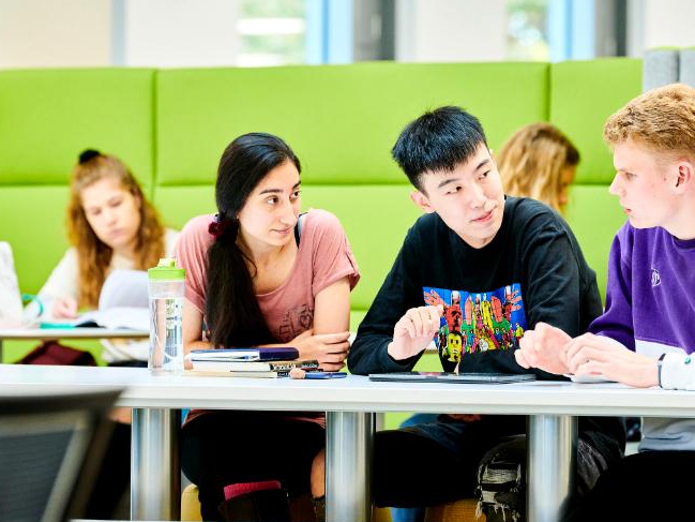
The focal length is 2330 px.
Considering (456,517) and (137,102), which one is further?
(137,102)

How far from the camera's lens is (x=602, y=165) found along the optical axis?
8.07 meters

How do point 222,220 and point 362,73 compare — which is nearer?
point 222,220

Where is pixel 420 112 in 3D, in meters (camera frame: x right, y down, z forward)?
(0.26, -0.53, 8.28)

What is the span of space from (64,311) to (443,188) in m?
3.05

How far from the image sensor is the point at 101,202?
7.48m

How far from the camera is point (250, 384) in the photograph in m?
3.38

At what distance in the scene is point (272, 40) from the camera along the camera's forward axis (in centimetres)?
1207

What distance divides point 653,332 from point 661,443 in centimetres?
28

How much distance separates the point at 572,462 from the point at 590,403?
0.28 m

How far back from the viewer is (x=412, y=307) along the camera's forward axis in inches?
175

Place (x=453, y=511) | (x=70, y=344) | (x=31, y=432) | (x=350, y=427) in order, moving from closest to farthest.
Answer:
1. (x=31, y=432)
2. (x=350, y=427)
3. (x=453, y=511)
4. (x=70, y=344)

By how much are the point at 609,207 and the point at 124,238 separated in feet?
5.55

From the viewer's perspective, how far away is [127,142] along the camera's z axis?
28.2 ft

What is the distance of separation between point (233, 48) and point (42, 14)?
54.7 inches

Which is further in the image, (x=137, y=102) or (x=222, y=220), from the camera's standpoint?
(x=137, y=102)

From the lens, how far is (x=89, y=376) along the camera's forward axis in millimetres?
3717

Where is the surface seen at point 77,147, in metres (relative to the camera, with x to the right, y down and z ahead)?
(-1.00, -0.42, 8.61)

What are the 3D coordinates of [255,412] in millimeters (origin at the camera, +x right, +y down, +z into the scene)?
(-173, 283, 4374)

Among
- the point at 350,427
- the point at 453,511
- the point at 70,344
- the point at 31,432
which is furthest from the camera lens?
the point at 70,344

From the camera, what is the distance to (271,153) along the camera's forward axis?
4562 millimetres

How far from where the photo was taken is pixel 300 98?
8406 mm

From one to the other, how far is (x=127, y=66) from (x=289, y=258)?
4607mm
